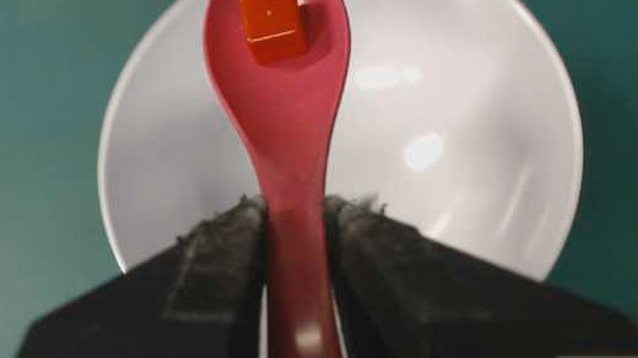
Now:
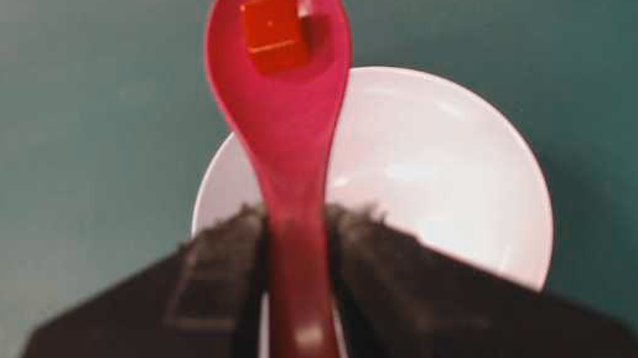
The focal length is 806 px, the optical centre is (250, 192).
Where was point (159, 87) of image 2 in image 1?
out of view
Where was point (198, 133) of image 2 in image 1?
[123, 51]
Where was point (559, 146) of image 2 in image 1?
[576, 48]
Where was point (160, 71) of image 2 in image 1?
out of view
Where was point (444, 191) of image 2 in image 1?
[433, 106]
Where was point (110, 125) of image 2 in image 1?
[14, 47]
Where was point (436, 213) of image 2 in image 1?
[424, 136]
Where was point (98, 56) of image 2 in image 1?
out of view
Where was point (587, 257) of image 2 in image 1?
[618, 184]
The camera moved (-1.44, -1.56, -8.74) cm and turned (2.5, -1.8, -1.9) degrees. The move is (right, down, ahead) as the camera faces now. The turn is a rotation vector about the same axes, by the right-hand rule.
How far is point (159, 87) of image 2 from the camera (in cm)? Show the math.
In image 1: out of view, so can't triangulate
Depth by eye ≈ 47.0 cm
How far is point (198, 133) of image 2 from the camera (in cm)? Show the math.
In image 1: (123, 51)
Lens distortion: small
Corrected for the turn = (123, 51) rotated by (-2.5, 1.8, 1.9) degrees = (154, 84)
Parallax in y = 84 − 133 = -49 px
Pixels from centre = 84 − 192 = -108 px
Depth = (focal length × move down − pixels from centre × move ahead) / parallax = (806 × (-1.56) − (-108) × (-8.74)) / (-49) = (-1257.36 − 943.92) / (-49) = -2201.28 / (-49) = 44.9 cm
